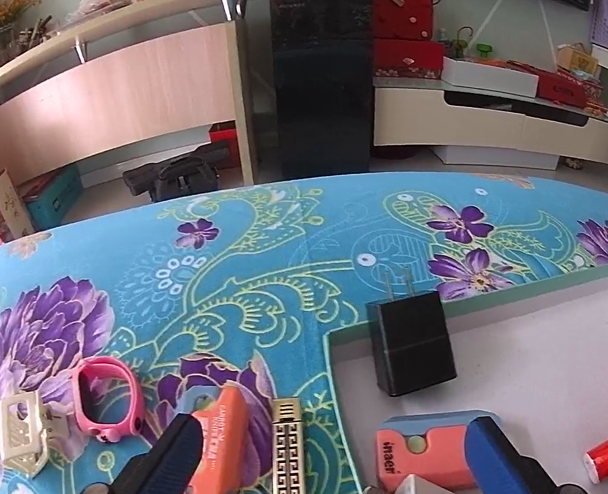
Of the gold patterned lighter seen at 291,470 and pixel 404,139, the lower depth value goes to the gold patterned lighter seen at 291,470.
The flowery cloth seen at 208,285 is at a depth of 27.6cm.
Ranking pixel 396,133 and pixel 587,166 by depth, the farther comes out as pixel 587,166.
